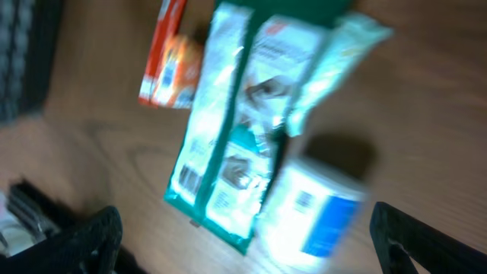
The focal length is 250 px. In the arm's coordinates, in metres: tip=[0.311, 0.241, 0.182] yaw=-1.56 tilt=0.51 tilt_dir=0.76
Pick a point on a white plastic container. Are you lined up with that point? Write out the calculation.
White plastic container: pixel (316, 197)
Where the gripper would land: (295, 167)
Offset right in the picture ≈ 0.020 m
Offset up in the picture ≈ -0.021 m
Picture right, in the arm's axes = (cos(yaw), sin(yaw)) = (cos(-1.56), sin(-1.56)) = (0.011, -1.000)
Picture up, in the arm's axes = (-sin(yaw), cos(yaw)) = (1.000, 0.011)
Move = offset right × picture right + offset up × picture up = 0.020 × (0.011, -1.000) + (-0.021) × (1.000, 0.011) = (-0.021, -0.020) m
Goal = tip + move = (0.311, 0.241) + (-0.021, -0.020) = (0.290, 0.221) m
Length of the move = √((-0.021)² + (-0.020)²) = 0.029 m
Lined up (within 0.02 m)? 0.029 ≥ 0.02, so no
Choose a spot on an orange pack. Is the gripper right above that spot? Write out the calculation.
Orange pack: pixel (179, 65)
Where the gripper would land: (295, 167)
Offset right in the picture ≈ -0.128 m
Offset up in the picture ≈ 0.099 m
Picture right, in the arm's axes = (cos(yaw), sin(yaw)) = (cos(-1.56), sin(-1.56)) = (0.011, -1.000)
Picture up, in the arm's axes = (-sin(yaw), cos(yaw)) = (1.000, 0.011)
Move = offset right × picture right + offset up × picture up = -0.128 × (0.011, -1.000) + 0.099 × (1.000, 0.011) = (0.098, 0.129) m
Goal = tip + move = (0.311, 0.241) + (0.098, 0.129) = (0.409, 0.370) m
Length of the move = √(0.098² + 0.129²) = 0.162 m
Lined up (within 0.02 m)? 0.162 ≥ 0.02, so no
